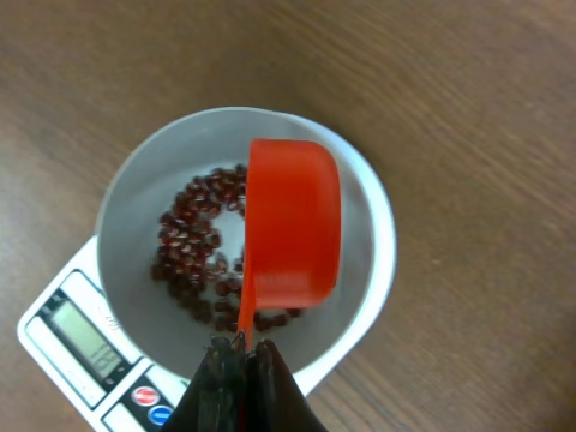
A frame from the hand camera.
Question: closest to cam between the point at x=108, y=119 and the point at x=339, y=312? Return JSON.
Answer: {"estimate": "point at x=339, y=312"}

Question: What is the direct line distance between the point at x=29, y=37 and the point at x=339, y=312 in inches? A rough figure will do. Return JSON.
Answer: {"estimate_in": 12}

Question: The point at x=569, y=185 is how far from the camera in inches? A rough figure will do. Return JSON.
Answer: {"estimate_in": 10}

